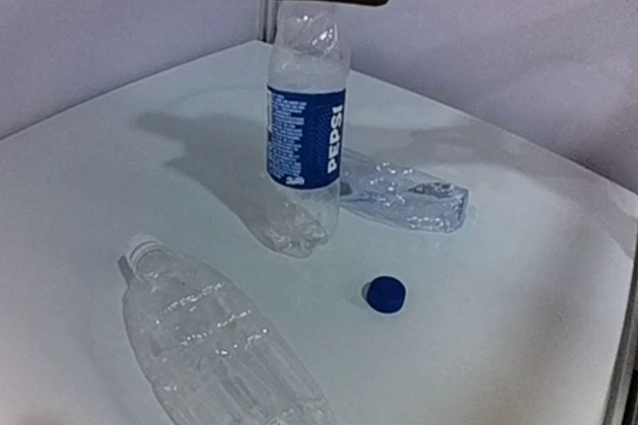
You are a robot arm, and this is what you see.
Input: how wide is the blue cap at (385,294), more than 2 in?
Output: no
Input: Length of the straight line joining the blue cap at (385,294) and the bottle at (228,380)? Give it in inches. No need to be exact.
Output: around 6 in
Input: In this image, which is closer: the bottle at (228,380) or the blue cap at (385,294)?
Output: the bottle
